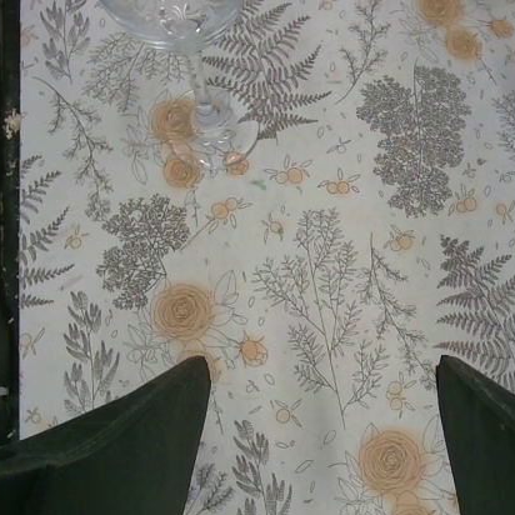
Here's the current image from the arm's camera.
**Fingertips to the patterned cloth at pixel <396, 225>, what's the distance?**
Approx. 9 inches.

